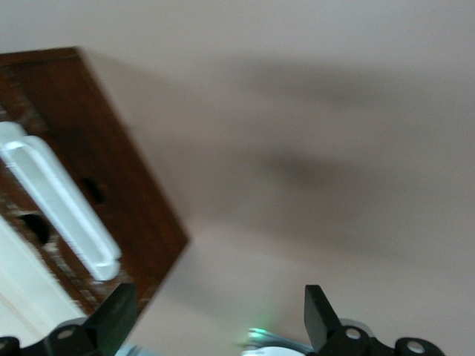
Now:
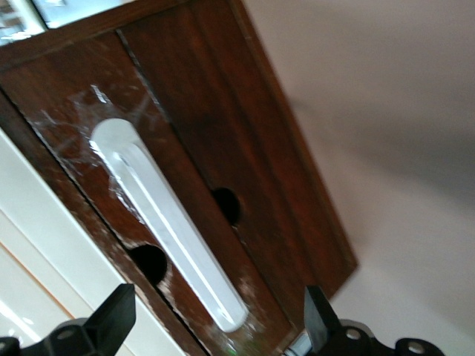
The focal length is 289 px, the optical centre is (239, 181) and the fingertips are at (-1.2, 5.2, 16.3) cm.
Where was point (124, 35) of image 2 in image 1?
[12, 71]
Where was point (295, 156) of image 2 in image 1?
[137, 161]
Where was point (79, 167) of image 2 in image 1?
out of view
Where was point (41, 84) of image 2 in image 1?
out of view
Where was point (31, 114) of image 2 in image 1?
out of view
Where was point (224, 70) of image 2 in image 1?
[82, 102]
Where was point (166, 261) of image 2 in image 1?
[49, 228]
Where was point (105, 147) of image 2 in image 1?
[1, 140]
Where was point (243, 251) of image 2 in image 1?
[109, 222]
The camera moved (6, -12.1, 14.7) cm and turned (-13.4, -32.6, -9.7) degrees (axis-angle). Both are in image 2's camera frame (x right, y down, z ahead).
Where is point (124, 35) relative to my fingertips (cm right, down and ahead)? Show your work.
In image 1: (12, 71)
Lens distortion: small
Without the rotation = (12, 71) rotated by (13.4, 32.6, 9.7) degrees = (222, -3)
Shift in x = 222 - 124 = 98 px
Pixels from centre = 222 - 239 = -17 px
Depth = (focal length * move right - pixels from centre * move ahead) / shift = (289 * 6 - (-17) * 14.7) / 98 = (1734 - (-249.9)) / 98 = 1983.9 / 98 = 20.2 cm
Right of the camera = (x - centre x) * depth / focal length = (124 - 239) * 20.2 / 289 = -8.0 cm
Down from the camera = (y - centre y) * depth / focal length = (35 - 181) * 20.2 / 289 = -10.2 cm
From the fingertips = (right, down, depth) - fingertips = (-8.0, -10.2, 20.2) - (-1.2, 5.2, 16.3) = (-6.8, -15.4, 3.9) cm
Between the fingers? no
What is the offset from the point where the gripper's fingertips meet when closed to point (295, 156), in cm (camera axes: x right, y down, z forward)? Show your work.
In image 1: (137, 161)
Lens distortion: small
Without the rotation = (137, 161) rotated by (13.4, 32.6, 9.7) degrees = (317, 88)
Shift in y = 88 - 156 = -68 px
Pixels from centre = 88 - 181 = -93 px
Depth = (focal length * move down - pixels from centre * move ahead) / shift = (289 * (-12.1) - (-93) * 14.7) / (-68) = (-3496.9 - (-1367.1)) / (-68) = -2129.8 / (-68) = 31.3 cm
Right of the camera = (x - centre x) * depth / focal length = (295 - 239) * 31.3 / 289 = 6.1 cm
Down from the camera = (y - centre y) * depth / focal length = (156 - 181) * 31.3 / 289 = -2.7 cm
From the fingertips = (right, down, depth) - fingertips = (6.1, -2.7, 31.3) - (-1.2, 5.2, 16.3) = (7.3, -7.9, 15.0) cm
Between the fingers? no
